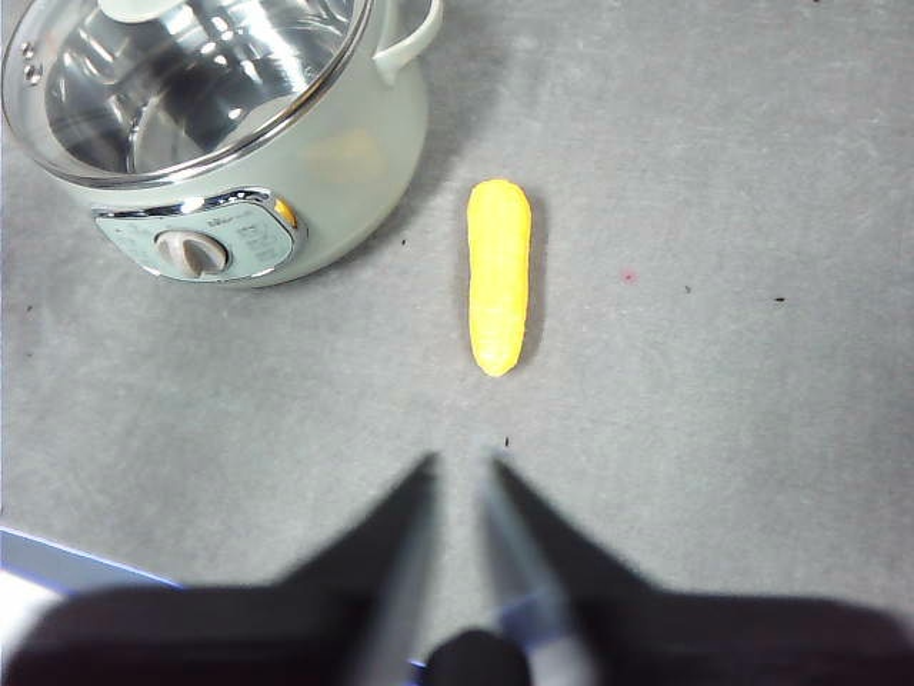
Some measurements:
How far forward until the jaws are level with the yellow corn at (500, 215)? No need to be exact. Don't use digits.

Twelve inches

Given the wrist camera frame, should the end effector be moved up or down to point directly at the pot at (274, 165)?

Up

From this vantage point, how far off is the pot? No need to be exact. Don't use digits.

Fourteen inches

